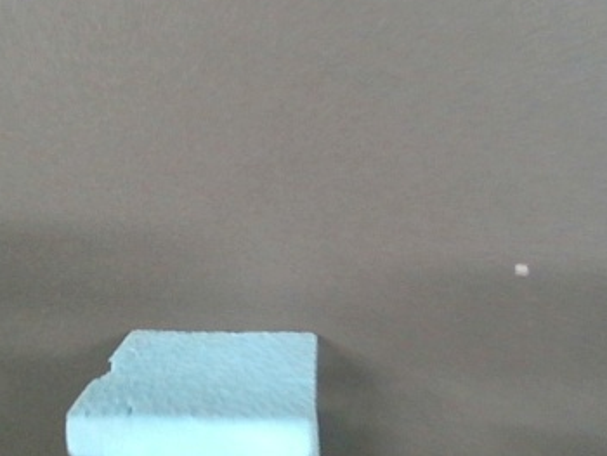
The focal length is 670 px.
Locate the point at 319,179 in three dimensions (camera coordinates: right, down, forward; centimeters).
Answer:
(0.5, -1.4, 19.8)

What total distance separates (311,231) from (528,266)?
6.5 cm

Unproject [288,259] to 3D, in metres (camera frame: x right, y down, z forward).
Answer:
(-0.005, 0.009, 0.202)

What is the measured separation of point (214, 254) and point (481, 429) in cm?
10.0

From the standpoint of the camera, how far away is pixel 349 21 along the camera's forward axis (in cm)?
19.0

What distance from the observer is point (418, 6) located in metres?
0.19

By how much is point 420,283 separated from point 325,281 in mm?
29

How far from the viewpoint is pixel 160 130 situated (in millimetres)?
195

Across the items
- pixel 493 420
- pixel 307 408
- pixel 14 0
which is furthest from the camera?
pixel 493 420

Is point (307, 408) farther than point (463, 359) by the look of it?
No

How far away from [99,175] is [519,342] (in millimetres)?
136

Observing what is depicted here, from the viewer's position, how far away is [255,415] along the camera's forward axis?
148 millimetres

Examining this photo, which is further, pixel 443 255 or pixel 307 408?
pixel 443 255

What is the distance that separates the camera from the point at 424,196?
198 mm

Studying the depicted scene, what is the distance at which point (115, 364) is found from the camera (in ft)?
0.58

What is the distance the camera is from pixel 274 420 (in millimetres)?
146

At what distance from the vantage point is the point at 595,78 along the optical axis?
19.3cm

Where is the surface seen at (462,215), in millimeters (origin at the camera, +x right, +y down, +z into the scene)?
(46, -3, 200)

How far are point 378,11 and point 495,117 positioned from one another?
4.4cm

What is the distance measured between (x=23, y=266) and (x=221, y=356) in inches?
2.74

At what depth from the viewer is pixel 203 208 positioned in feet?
0.65

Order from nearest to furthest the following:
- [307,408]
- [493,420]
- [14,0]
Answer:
[307,408] < [14,0] < [493,420]
